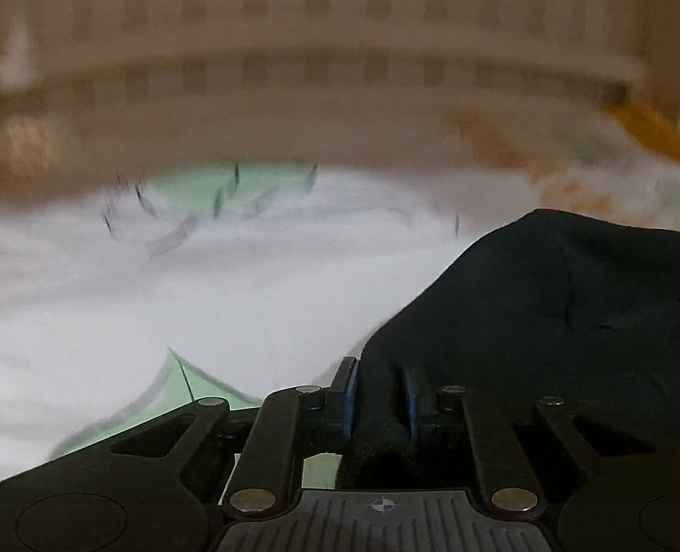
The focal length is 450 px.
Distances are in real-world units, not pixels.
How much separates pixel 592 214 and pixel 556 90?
0.558 m

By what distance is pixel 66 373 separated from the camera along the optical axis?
230 millimetres

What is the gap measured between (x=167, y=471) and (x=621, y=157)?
0.801 meters

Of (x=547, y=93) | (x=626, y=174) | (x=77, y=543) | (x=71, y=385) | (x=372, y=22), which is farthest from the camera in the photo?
(x=547, y=93)

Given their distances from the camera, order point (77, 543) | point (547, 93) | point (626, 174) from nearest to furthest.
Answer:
point (77, 543) → point (626, 174) → point (547, 93)

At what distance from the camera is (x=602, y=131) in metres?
0.724

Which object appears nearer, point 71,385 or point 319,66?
point 71,385

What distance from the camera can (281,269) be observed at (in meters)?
0.318

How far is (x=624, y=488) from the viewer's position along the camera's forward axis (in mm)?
55

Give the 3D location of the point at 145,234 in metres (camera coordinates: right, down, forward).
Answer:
(-0.187, -0.038, 0.396)

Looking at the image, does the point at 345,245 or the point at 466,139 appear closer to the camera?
the point at 345,245

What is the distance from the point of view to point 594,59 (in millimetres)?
779

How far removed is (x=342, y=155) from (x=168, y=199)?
0.238m

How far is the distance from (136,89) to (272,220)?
546mm

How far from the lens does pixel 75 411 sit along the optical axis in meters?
0.212

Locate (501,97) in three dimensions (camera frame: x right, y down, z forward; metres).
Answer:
(0.322, -0.363, 0.808)

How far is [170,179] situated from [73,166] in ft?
0.800

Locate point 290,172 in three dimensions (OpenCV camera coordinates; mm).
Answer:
(-58, -118, 503)

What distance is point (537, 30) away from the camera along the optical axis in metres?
0.783

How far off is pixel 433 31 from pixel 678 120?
0.613m

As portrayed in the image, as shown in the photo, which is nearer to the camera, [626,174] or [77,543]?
[77,543]

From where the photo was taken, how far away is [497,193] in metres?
0.476

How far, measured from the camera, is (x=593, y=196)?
492mm
